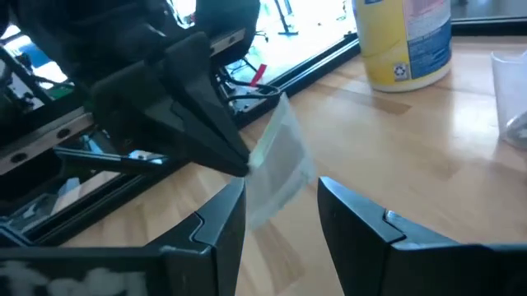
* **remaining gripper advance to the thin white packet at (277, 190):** 1.4 centimetres.
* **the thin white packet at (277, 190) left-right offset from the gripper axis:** Left 0.4 centimetres.
